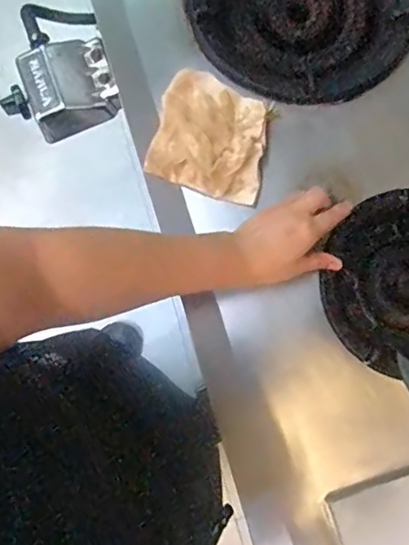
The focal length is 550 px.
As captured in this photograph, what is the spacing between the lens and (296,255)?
54.1cm

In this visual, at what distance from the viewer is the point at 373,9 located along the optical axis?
655 millimetres

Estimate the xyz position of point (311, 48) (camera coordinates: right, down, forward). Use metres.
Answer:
(0.136, -0.284, 0.666)

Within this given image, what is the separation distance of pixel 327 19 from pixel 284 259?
35.1cm

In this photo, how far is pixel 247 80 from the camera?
637 mm

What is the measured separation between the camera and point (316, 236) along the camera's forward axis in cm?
55.0

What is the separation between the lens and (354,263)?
62.0cm

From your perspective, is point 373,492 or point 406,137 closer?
point 373,492

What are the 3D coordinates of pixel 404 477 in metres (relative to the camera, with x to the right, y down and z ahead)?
(0.211, 0.215, 0.586)

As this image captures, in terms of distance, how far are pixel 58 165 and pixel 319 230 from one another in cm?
113.4

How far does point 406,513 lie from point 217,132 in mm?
463

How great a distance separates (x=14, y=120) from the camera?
1.516 meters

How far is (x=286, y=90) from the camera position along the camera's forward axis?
641 millimetres

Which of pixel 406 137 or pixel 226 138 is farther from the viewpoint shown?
pixel 406 137

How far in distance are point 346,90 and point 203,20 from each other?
196 mm

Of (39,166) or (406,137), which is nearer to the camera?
(406,137)

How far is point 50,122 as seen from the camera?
679 mm

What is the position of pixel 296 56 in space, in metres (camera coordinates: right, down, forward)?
(0.116, -0.271, 0.662)

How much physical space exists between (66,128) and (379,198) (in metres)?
0.399

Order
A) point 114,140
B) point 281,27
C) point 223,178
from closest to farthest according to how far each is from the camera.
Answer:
point 223,178 → point 281,27 → point 114,140

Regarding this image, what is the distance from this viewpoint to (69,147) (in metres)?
1.491

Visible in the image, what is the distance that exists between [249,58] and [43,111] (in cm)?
25.9

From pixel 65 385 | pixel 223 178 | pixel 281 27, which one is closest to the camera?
pixel 65 385
